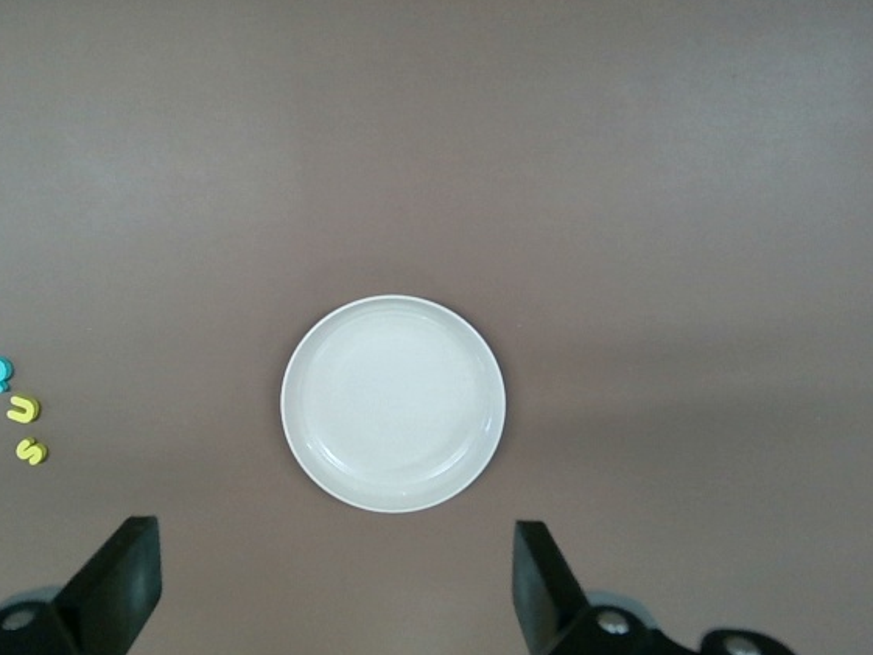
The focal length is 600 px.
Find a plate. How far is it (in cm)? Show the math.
Position in the image: (394, 394)
Opposite edges: (280, 403), (504, 403)
Size in the image = 504 − 280 = 224 px
Real size ≈ 19.8 cm
Depth = focal length × real size / size in the image = 600 × 19.8 / 224 = 53.0 cm
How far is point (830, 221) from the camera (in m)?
0.52
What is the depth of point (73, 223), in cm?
54.1
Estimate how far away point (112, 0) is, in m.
0.51
